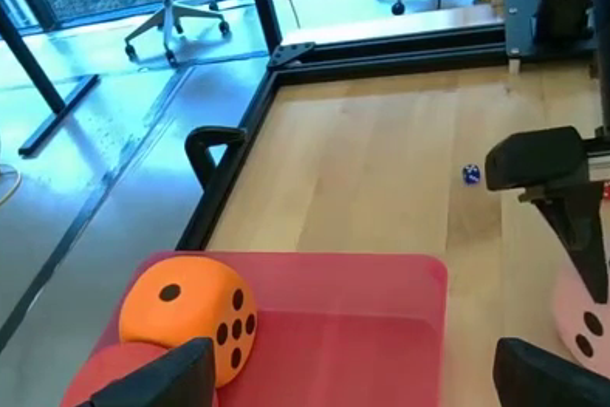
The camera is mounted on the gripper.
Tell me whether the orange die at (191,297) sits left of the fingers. yep
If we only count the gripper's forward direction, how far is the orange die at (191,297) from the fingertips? about 9.4 in
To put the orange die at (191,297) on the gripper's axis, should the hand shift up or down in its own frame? down
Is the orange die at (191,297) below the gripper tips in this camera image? nope
